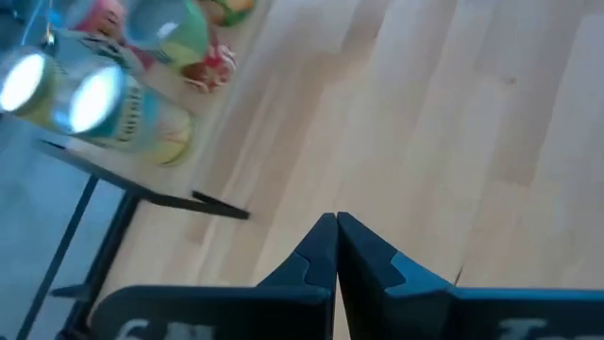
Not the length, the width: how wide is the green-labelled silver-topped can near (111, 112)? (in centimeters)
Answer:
6.0
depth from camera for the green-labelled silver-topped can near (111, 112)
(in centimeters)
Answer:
23.3
